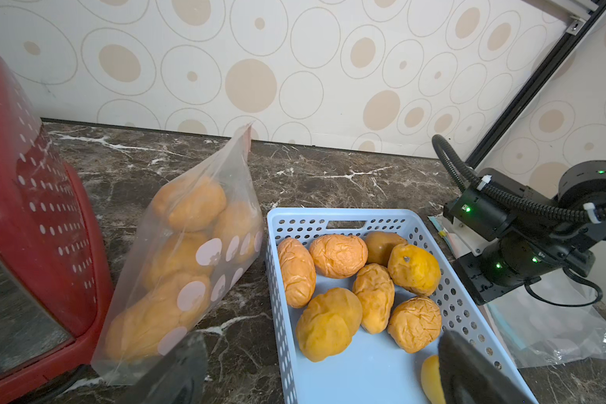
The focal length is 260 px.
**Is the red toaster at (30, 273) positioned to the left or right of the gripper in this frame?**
Looks like left.

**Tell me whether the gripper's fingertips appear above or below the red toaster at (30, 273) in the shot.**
In the shot, the gripper's fingertips are below the red toaster at (30, 273).

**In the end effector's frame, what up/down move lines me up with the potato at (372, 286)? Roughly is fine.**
For the arm to point straight at the potato at (372, 286), its up/down shift in the gripper frame is 17 centimeters down.

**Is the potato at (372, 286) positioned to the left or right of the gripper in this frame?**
Looks like right.

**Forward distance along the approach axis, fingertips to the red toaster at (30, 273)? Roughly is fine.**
That'd be 7 centimeters.

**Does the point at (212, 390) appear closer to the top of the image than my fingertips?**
No.

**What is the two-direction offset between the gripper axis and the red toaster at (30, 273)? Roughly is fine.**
The gripper should go 19 centimeters left and 3 centimeters down.

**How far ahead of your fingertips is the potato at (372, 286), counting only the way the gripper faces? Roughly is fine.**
About 20 centimeters.

